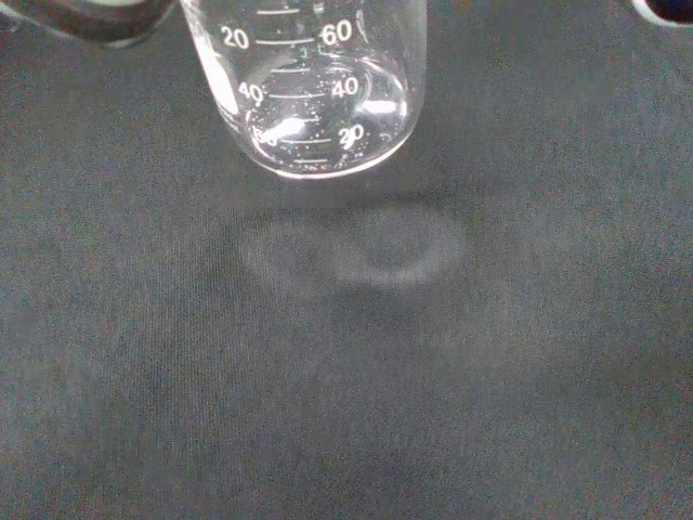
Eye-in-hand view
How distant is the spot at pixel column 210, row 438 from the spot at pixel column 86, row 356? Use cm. about 3.7 centimetres
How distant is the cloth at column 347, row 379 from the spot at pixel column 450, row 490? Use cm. about 3.2 centimetres
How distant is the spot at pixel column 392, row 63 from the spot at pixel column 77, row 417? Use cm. about 10.6 centimetres
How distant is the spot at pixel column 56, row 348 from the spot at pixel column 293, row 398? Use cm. about 5.7 centimetres
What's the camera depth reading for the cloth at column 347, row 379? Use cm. about 14.9 centimetres
